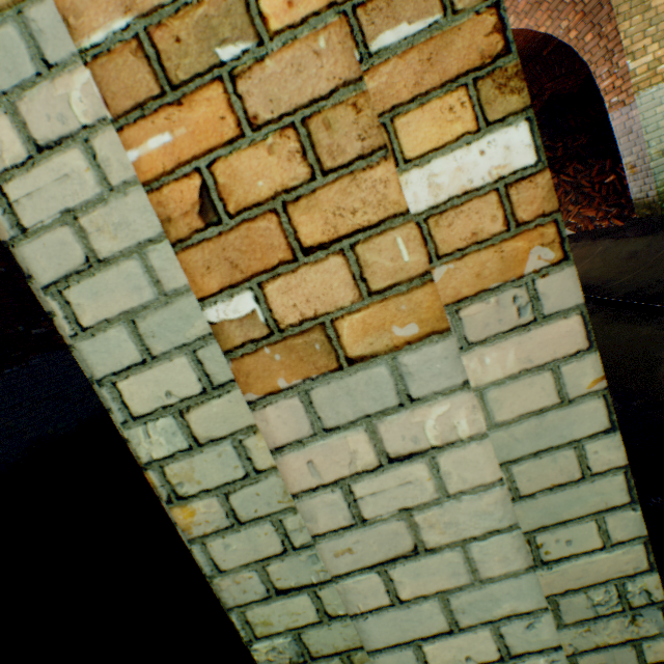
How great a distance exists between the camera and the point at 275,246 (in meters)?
0.50

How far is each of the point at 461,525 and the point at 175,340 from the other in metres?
0.60

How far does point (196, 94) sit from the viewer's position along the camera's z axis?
0.47m

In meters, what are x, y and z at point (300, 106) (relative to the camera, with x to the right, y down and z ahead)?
(-0.04, -0.32, 0.46)

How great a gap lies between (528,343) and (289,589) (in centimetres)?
71

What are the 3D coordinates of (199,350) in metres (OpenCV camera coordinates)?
(-0.24, 0.03, 0.59)

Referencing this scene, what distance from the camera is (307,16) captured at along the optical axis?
44 cm

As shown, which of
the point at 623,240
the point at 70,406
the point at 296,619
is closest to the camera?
the point at 296,619

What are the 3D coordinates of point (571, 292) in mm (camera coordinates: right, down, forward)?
(465, -78, 646)

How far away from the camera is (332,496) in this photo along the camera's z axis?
59 centimetres

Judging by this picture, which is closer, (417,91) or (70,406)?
(417,91)

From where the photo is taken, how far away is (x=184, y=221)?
50 cm

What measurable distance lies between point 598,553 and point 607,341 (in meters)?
3.52

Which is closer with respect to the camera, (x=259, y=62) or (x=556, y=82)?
(x=259, y=62)

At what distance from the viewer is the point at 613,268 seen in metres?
4.90

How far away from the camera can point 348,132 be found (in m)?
0.47

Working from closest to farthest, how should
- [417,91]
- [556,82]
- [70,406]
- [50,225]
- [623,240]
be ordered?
[50,225]
[417,91]
[623,240]
[70,406]
[556,82]

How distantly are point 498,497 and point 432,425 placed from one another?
18cm

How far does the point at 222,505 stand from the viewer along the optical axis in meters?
0.66

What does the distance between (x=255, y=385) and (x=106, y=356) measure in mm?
289

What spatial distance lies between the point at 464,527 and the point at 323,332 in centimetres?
43

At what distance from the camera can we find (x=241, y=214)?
1.63ft

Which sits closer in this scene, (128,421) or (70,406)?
(128,421)
